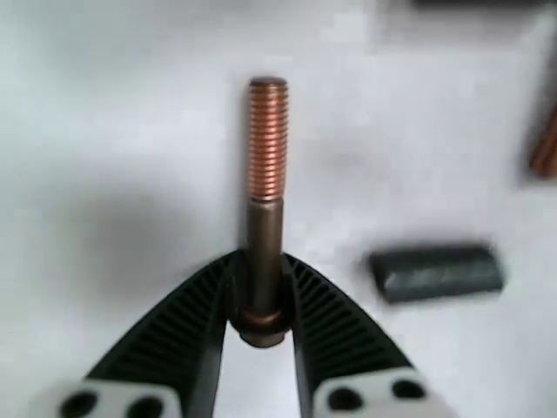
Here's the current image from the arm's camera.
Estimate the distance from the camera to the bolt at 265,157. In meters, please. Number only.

0.104

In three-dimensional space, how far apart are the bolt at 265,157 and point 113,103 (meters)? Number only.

0.040

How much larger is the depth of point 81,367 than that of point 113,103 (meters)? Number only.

0.047

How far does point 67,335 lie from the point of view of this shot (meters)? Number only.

0.134

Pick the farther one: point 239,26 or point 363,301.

point 363,301

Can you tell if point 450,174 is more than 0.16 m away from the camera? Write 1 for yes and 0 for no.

0

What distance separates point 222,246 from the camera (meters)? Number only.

0.120

